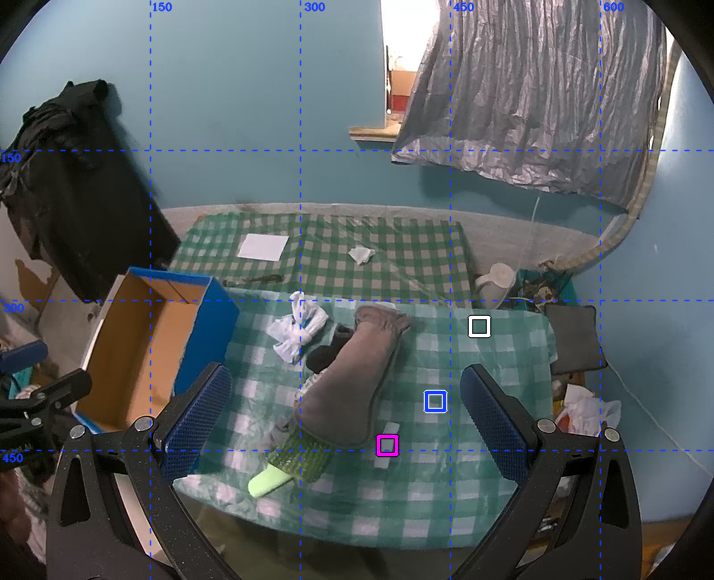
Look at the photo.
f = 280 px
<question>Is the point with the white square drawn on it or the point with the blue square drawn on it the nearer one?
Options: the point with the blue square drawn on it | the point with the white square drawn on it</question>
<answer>the point with the blue square drawn on it</answer>
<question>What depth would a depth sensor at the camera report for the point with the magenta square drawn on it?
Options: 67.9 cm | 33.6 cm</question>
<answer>33.6 cm</answer>
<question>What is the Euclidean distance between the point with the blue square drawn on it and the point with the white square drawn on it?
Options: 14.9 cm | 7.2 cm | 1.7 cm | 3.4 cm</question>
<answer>14.9 cm</answer>
